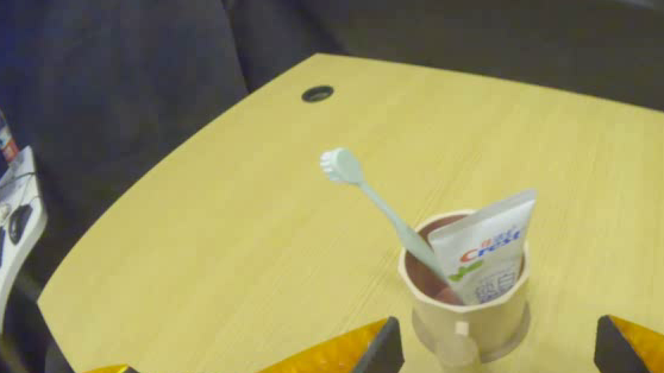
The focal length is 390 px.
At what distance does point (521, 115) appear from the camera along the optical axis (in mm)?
428

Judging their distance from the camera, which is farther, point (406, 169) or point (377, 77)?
point (377, 77)

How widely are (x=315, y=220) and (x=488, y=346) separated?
219mm

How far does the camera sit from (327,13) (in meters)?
0.648

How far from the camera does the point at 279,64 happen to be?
851 millimetres

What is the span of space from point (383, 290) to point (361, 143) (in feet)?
0.748

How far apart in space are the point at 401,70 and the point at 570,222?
0.420 meters

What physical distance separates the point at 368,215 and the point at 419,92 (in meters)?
0.265

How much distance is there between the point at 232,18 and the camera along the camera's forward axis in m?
0.785

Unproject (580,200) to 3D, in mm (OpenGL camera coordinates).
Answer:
(230, -18, -302)

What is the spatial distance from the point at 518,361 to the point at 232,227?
31.2 centimetres

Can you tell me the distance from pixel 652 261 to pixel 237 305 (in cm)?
36.6

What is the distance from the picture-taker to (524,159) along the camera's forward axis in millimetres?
366

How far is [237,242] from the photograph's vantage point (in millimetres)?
389

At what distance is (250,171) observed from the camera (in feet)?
1.577

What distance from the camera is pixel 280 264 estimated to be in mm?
352

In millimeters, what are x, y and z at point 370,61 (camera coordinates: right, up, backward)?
(58, 255, -663)

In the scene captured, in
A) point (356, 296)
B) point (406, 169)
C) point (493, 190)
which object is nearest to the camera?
point (356, 296)

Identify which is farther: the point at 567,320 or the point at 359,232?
the point at 359,232

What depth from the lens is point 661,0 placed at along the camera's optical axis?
0.263 meters

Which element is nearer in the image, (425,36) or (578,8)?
(578,8)

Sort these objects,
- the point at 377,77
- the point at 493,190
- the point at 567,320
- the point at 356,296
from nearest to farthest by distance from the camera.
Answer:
1. the point at 567,320
2. the point at 356,296
3. the point at 493,190
4. the point at 377,77

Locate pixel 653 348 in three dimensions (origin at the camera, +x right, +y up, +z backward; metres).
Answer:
(0.096, -0.066, -0.081)
